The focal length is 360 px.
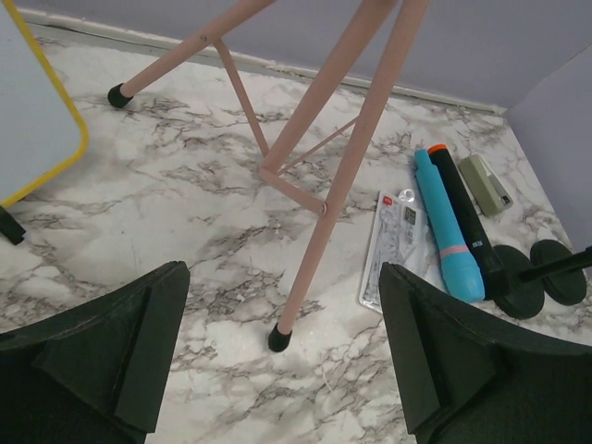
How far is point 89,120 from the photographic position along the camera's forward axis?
1.194 ft

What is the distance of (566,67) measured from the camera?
2.277 ft

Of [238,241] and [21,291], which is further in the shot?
[238,241]

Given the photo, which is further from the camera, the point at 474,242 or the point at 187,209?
the point at 474,242

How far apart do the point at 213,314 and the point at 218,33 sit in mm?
239

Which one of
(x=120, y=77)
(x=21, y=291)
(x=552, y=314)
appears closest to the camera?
(x=21, y=291)

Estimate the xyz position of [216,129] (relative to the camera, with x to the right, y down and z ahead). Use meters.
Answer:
(-0.097, -0.114, 0.428)

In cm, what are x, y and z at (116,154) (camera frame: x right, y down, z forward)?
(-18.4, -7.3, 36.2)

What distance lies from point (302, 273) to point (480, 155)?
45.4cm

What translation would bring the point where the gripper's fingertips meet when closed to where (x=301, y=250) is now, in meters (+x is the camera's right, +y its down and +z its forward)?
(0.009, 0.008, 0.258)

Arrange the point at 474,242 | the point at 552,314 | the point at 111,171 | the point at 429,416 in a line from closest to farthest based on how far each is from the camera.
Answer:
1. the point at 429,416
2. the point at 111,171
3. the point at 474,242
4. the point at 552,314

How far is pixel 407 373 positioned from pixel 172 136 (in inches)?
14.33

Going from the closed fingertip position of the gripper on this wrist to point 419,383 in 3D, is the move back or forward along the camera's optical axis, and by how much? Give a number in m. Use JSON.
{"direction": "back", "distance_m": 0.048}

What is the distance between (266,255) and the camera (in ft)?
1.266

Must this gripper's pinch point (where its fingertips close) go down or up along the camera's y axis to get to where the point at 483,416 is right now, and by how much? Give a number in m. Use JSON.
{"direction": "down", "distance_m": 0.018}

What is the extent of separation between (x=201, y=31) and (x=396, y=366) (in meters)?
0.280

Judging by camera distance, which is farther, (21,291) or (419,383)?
(21,291)

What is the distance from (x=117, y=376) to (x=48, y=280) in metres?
0.255

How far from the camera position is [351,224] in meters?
0.455

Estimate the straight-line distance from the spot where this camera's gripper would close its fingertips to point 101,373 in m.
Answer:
0.078

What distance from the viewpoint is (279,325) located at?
32.6 centimetres

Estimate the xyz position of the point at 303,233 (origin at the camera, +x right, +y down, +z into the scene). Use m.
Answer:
(0.005, 0.008, 0.418)

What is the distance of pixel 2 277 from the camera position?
0.279 m

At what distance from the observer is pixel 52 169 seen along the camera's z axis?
0.300 metres

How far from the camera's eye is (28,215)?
30.5 cm

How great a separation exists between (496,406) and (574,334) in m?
0.643

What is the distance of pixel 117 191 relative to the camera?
0.347 meters
